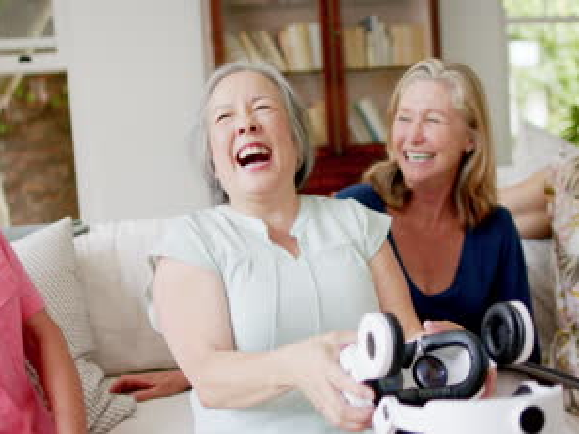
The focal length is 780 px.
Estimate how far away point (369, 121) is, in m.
4.04
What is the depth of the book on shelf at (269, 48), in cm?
396.6
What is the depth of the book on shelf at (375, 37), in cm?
398.8
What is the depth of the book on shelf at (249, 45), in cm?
397.6
